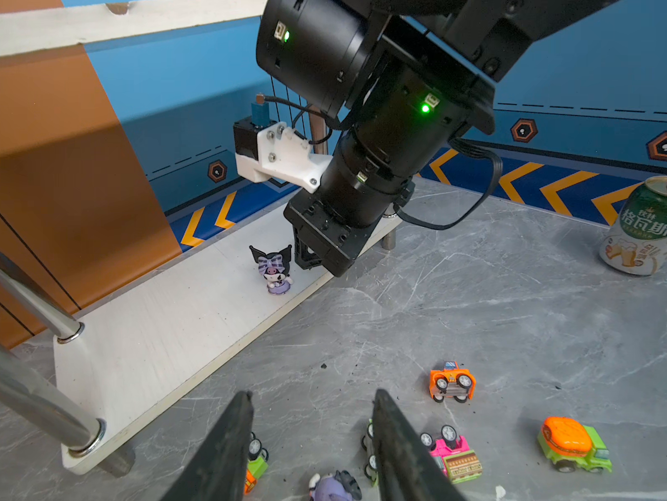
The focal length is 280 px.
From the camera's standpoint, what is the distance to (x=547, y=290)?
424 millimetres

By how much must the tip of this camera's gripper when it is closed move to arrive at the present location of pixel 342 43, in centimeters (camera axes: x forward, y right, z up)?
(5.2, 1.3, 15.1)

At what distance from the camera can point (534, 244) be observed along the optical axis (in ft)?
1.634

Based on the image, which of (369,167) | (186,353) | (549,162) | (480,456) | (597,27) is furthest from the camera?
(549,162)

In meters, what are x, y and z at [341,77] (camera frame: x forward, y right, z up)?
(0.154, 0.003, 0.089)

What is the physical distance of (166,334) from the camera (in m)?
0.329

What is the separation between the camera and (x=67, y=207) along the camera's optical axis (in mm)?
428

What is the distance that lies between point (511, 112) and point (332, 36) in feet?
1.961

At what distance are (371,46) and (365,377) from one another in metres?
0.312

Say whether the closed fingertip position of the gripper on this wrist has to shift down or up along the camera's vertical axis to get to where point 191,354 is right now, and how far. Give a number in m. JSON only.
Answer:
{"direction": "down", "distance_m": 0.060}

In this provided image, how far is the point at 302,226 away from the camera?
0.211m

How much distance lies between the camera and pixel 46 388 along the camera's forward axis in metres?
0.208

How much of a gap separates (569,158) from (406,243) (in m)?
0.352

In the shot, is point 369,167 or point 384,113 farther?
point 369,167

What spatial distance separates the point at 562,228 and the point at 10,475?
83.4 centimetres

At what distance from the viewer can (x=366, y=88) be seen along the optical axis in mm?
170

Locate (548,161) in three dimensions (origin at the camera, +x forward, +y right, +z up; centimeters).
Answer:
(59.5, 42.6, 16.6)

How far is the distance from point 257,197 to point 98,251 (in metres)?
0.343

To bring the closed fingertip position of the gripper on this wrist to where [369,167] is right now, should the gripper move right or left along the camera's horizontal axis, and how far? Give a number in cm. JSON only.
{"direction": "right", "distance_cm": 3.2}

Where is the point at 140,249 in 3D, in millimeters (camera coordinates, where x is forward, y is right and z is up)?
(535, -392, 1)

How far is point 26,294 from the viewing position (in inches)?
11.24

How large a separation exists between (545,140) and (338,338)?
54.9 centimetres

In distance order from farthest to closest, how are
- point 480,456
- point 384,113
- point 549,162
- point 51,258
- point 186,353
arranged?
point 549,162 > point 51,258 > point 186,353 > point 480,456 > point 384,113

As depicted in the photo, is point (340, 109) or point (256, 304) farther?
point (256, 304)

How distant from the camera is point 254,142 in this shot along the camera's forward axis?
0.757 ft

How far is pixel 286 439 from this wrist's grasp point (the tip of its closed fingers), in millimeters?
250
